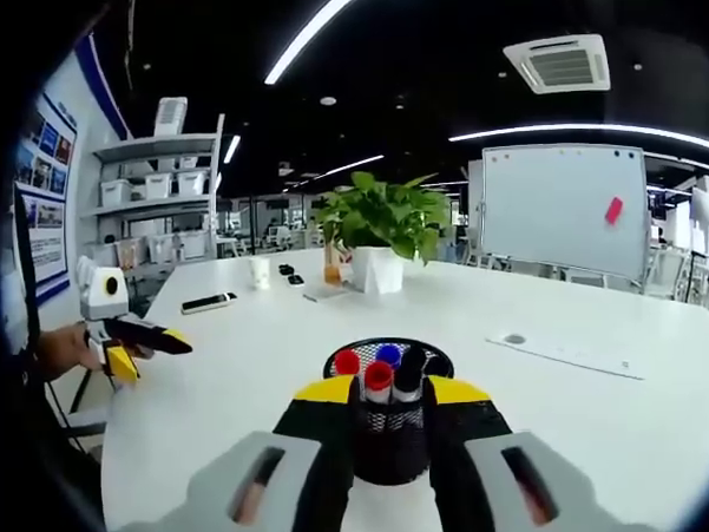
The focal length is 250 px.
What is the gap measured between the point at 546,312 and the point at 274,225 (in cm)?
570.6

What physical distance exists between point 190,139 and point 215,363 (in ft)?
7.576

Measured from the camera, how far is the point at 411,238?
0.600 meters

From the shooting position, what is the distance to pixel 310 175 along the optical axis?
5.164m

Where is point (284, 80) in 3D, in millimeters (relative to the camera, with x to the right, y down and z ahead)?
(-903, -2206, 2292)

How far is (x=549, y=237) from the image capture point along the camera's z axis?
2.934 feet

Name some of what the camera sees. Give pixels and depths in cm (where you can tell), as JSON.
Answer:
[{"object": "black mesh pen holder", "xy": [389, 432]}, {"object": "white bench", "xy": [599, 426]}, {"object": "capped whiteboard markers", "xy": [378, 379], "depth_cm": 11.8}]

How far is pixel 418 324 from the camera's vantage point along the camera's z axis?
46.4cm

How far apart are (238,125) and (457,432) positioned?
446.3 cm

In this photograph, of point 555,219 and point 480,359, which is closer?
point 480,359

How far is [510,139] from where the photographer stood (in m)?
3.296

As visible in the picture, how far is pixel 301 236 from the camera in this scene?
577.5 cm

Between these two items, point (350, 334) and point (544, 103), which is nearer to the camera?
point (350, 334)

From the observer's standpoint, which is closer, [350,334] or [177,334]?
[177,334]

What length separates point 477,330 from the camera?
0.410 metres

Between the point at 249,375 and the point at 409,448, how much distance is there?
25.1cm

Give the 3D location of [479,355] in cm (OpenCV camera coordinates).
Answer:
(18.7, 13.7, 32.5)

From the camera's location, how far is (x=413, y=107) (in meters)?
2.893
